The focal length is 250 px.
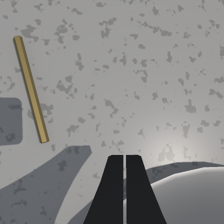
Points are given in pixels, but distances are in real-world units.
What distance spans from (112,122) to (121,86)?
0.93 inches

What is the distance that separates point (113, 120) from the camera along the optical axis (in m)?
0.153

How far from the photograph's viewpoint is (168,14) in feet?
0.546

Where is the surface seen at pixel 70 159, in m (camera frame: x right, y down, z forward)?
(-0.024, 0.027, 0.147)

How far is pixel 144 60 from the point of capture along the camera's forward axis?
160 mm

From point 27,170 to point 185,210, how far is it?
0.297 ft

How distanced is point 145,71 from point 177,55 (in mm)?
25

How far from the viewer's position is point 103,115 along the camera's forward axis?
15.3 cm

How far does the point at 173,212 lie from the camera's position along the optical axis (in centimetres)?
13.7

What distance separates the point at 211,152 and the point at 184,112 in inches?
1.22

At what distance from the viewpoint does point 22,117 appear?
0.483 ft

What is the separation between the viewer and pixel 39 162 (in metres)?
0.145

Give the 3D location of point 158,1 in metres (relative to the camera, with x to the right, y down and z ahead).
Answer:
(0.031, -0.074, 0.167)

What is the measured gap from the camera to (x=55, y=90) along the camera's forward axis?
0.496ft

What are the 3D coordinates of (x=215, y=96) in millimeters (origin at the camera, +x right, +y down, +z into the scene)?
(69, -10, 163)

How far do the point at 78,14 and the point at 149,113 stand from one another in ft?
0.249

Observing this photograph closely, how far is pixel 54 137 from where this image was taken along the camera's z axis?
148 millimetres
